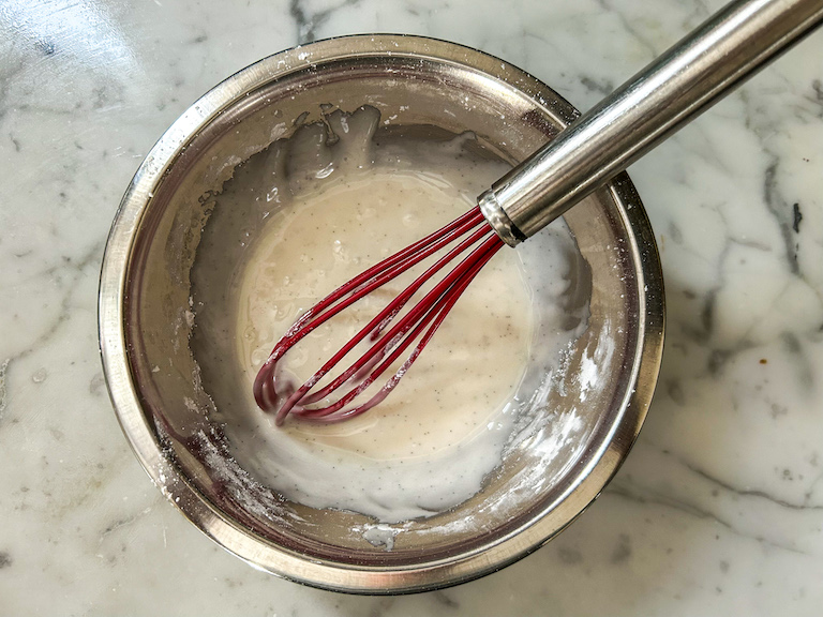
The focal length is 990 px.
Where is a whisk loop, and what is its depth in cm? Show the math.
Pixel: (380, 324)
Opposite edges: (275, 418), (490, 227)
Size in pixels = √((490 - 275)² + (418 - 227)²) = 288 px
Physical size ≈ 10.5 cm
Depth = focal length × physical size / size in pixels = 990 × 10.5 / 288 = 36.1 cm
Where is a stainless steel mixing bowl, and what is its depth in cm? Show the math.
Pixel: (173, 370)
Opposite edges: (151, 155), (597, 494)
Size in pixels = √((597 - 151)² + (494 - 155)²) = 560 px
Physical size ≈ 19.5 cm
Depth = focal length × physical size / size in pixels = 990 × 19.5 / 560 = 34.5 cm
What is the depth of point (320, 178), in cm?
39.8
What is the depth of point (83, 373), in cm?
38.2
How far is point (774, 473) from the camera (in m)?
0.376
